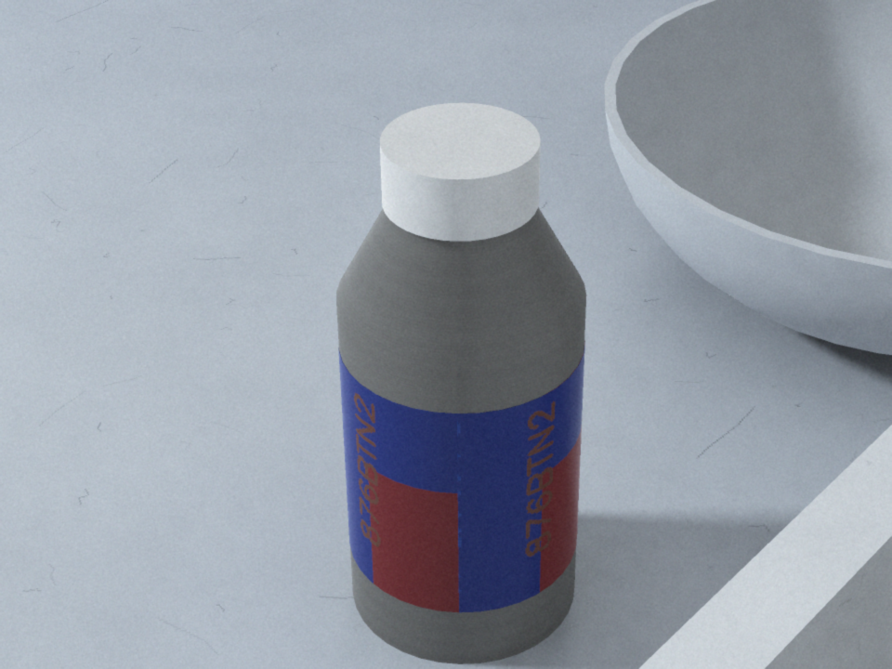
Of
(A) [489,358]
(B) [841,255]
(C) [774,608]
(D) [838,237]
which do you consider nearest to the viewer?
(C) [774,608]

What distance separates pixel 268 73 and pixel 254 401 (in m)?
0.189

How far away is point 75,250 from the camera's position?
19.98 inches

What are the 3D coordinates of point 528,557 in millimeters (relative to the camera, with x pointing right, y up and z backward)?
(17, -45, -357)

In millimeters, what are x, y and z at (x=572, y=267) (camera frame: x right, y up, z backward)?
(25, 13, -343)

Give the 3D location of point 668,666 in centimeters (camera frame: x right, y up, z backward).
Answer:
(2.6, -3.9, -20.3)

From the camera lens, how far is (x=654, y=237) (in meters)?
0.510

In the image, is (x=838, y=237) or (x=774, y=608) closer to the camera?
(x=774, y=608)

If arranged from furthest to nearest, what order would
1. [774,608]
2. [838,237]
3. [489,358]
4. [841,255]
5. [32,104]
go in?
1. [32,104]
2. [838,237]
3. [841,255]
4. [489,358]
5. [774,608]

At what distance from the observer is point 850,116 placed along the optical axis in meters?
0.536

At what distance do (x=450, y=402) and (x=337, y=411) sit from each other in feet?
0.381

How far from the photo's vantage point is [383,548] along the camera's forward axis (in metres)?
0.359

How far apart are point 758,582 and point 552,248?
0.428 feet

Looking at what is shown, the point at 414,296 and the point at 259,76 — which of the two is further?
the point at 259,76

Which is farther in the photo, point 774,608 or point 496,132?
point 496,132

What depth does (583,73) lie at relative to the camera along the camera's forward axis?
23.55 inches

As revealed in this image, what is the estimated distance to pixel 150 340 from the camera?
1.539 feet

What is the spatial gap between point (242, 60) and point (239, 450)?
219 millimetres

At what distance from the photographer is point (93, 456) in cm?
42.8

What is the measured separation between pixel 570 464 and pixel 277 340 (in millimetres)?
136

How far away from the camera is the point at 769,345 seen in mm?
464

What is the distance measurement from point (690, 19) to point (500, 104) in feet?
0.281

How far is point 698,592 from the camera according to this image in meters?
0.386
